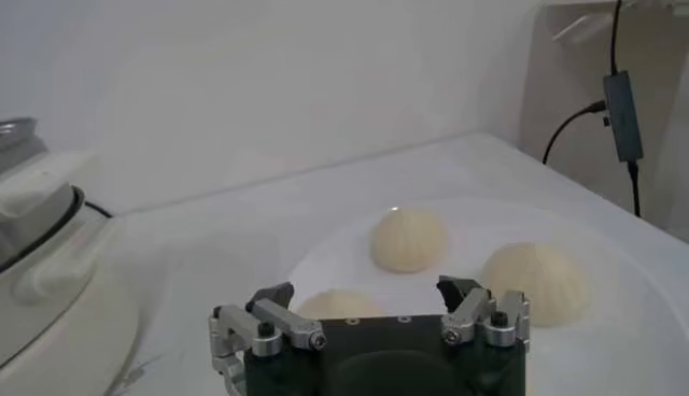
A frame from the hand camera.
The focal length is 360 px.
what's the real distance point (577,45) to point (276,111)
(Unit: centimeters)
55.6 cm
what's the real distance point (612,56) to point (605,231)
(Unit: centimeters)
25.5 cm
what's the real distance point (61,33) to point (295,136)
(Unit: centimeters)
36.6 cm
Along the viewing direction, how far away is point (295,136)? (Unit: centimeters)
63.7 cm
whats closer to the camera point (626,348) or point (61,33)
point (626,348)
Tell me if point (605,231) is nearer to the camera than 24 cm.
no
